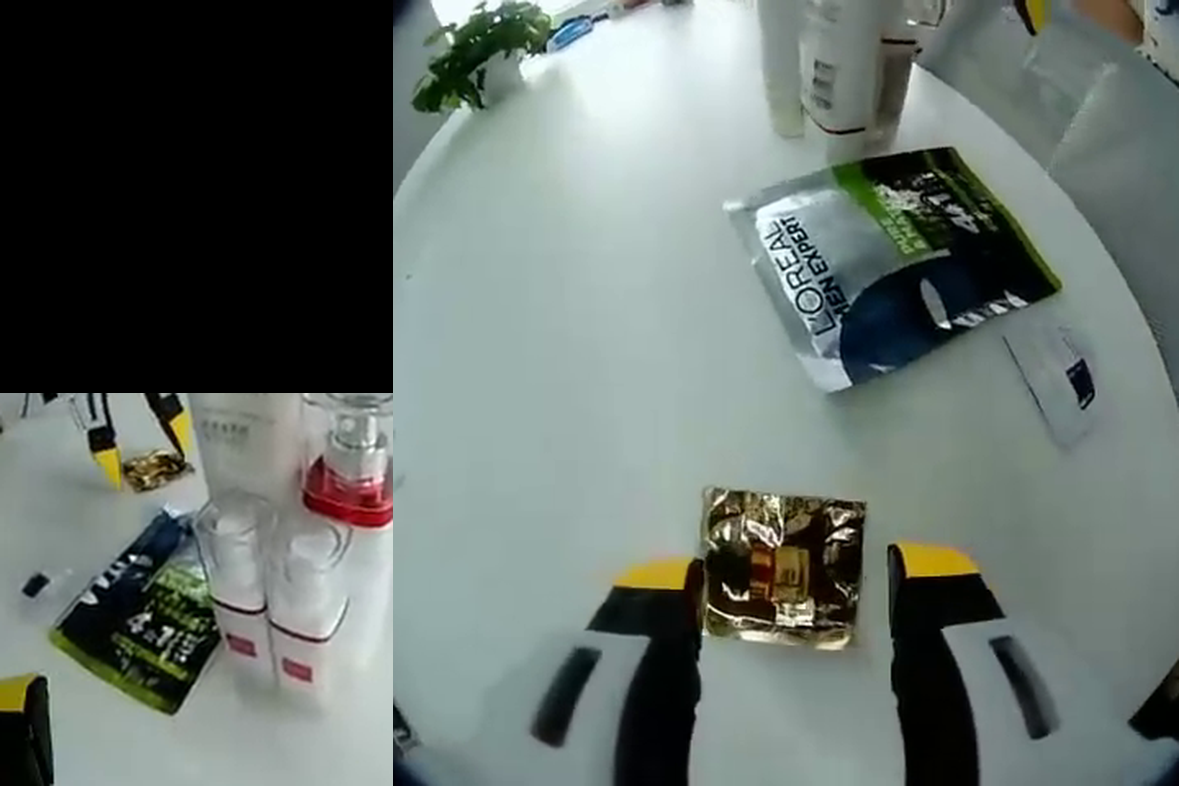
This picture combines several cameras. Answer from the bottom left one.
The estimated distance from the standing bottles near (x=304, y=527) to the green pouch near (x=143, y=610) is 16.7 cm.
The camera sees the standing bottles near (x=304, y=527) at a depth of 14.7 cm.
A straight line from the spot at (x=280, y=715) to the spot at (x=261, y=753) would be 2.5 cm long.
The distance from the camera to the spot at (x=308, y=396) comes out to 13.0 cm.
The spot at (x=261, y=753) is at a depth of 21.4 cm.
